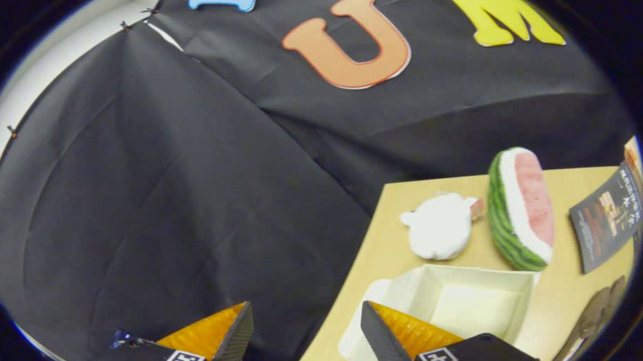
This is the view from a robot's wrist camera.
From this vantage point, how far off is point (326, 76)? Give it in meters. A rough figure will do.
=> Estimated at 0.62 meters.
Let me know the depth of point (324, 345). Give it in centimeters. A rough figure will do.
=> 43 centimeters or so.
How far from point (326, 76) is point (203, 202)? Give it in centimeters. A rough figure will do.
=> Estimated: 62 centimeters.
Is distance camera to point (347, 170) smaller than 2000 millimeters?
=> Yes
